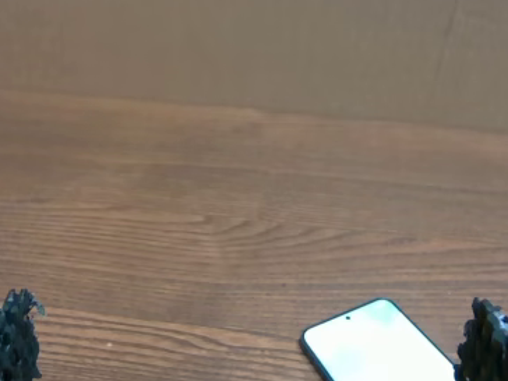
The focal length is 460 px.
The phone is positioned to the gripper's right.
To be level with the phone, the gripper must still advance 4.7 in.
